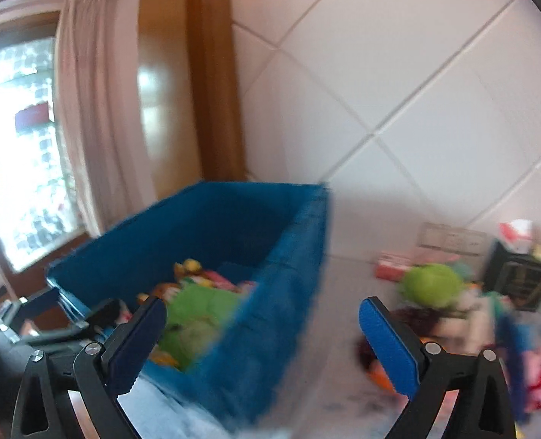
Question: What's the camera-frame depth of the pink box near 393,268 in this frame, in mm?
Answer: About 617 mm.

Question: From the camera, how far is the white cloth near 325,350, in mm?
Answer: Roughly 443 mm.

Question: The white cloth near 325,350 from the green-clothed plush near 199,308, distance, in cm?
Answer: I'd say 28.8 cm.

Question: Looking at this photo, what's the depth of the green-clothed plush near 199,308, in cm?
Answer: The depth is 35.9 cm.

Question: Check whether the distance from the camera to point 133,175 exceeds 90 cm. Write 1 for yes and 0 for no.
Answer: 1

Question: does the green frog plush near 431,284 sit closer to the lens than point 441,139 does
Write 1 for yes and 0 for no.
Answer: 1

